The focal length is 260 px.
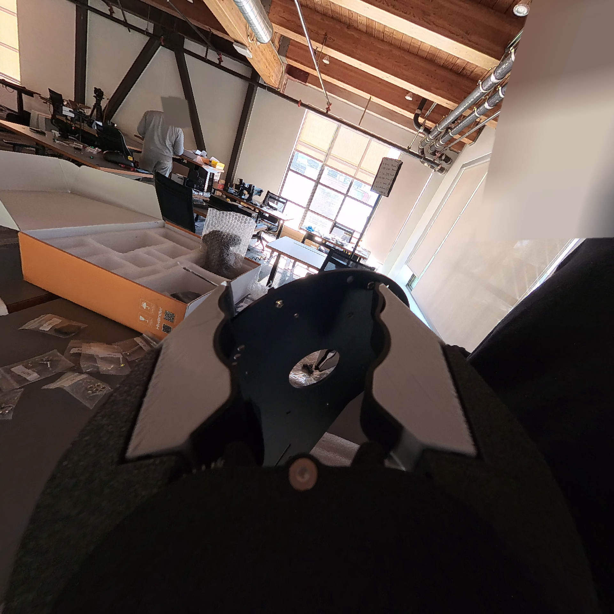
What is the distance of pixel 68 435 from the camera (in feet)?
0.881

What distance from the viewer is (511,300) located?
2373 millimetres

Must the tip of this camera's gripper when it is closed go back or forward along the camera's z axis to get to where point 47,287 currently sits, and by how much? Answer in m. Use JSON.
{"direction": "forward", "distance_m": 0.273}

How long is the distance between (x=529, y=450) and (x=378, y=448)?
3.5 cm

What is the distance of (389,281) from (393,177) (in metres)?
2.688

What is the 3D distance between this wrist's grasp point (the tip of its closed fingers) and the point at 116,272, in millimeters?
428

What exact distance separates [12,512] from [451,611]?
336 millimetres

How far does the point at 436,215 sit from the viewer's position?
15.877 feet

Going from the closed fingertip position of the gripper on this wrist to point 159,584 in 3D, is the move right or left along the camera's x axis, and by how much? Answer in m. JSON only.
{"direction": "left", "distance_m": 0.022}

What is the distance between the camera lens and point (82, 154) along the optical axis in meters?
2.736

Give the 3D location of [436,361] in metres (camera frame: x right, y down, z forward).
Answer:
(0.042, 0.018, 0.083)

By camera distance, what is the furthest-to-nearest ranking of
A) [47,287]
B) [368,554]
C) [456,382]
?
1. [47,287]
2. [456,382]
3. [368,554]

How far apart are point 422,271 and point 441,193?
5.506ft

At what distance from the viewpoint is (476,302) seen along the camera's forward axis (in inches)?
110.51

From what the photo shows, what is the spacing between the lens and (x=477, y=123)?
3.765 m

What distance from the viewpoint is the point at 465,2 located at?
8.130 feet

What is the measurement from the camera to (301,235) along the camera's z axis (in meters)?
4.600

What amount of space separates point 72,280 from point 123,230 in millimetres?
214

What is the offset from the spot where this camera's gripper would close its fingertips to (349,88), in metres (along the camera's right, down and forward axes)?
(0.753, -3.892, 4.458)

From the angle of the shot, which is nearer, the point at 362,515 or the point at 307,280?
the point at 362,515

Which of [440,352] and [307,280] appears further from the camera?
[307,280]

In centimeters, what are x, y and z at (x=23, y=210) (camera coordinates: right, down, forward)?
(-53.8, -18.3, 48.8)

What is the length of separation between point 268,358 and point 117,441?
0.321 ft

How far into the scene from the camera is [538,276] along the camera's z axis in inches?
86.24

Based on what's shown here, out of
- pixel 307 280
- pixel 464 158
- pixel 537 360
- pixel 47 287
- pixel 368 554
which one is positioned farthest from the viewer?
pixel 464 158

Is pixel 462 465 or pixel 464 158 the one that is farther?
pixel 464 158

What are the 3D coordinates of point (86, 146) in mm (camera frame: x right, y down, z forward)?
(-2597, -1883, 3030)
